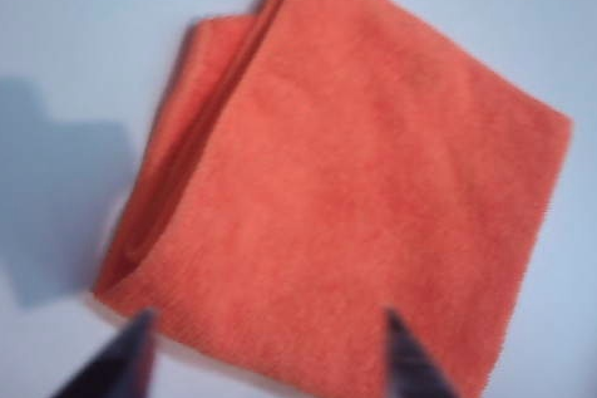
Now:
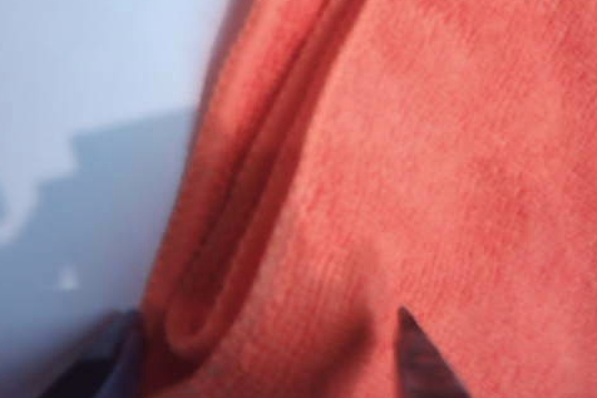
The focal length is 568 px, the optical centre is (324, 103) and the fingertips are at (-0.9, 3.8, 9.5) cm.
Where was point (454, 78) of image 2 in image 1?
[302, 119]
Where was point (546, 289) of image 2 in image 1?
[367, 253]
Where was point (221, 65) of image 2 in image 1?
[163, 109]
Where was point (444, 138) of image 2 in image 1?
[296, 153]
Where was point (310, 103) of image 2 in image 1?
[211, 127]
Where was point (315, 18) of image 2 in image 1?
[217, 84]
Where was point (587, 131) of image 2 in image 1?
[394, 156]
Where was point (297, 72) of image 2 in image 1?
[205, 112]
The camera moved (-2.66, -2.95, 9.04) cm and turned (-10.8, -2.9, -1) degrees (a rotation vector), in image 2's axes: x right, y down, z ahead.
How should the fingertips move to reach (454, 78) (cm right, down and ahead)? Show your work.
Same point in image 1: (302, 119)
Lens distortion: small
Without the rotation = (302, 119) rotated by (10.8, 2.9, 1) degrees = (331, 11)
Parallax in x = 331 - 454 = -123 px
Pixels from centre = 331 - 324 = 7 px
Depth = (focal length * move right - pixels from centre * move ahead) / parallax = (568 * (-2.66) - 7 * 9.04) / (-123) = (-1510.88 - 63.28) / (-123) = -1574.16 / (-123) = 12.8 cm
Right of the camera = (x - centre x) * depth / focal length = (454 - 324) * 12.8 / 568 = 2.9 cm
Down from the camera = (y - centre y) * depth / focal length = (78 - 103) * 12.8 / 568 = -0.6 cm
From the fingertips = (right, down, depth) - fingertips = (2.9, -0.6, 12.8) - (-0.9, 3.8, 9.5) = (3.8, -4.4, 3.3) cm
Between the fingers? no
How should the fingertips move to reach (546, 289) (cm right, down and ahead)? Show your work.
Same point in image 1: (367, 253)
Lens distortion: small
Without the rotation = (367, 253) rotated by (10.8, 2.9, 1) degrees = (393, 144)
Parallax in x = 393 - 546 = -153 px
Pixels from centre = 393 - 324 = 69 px
Depth = (focal length * move right - pixels from centre * move ahead) / parallax = (568 * (-2.66) - 69 * 9.04) / (-153) = (-1510.88 - 623.76) / (-153) = -2134.64 / (-153) = 14.0 cm
Right of the camera = (x - centre x) * depth / focal length = (546 - 324) * 14.0 / 568 = 5.5 cm
Down from the camera = (y - centre y) * depth / focal length = (289 - 103) * 14.0 / 568 = 4.6 cm
From the fingertips = (right, down, depth) - fingertips = (5.5, 4.6, 14.0) - (-0.9, 3.8, 9.5) = (6.4, 0.8, 4.5) cm
Between the fingers? no
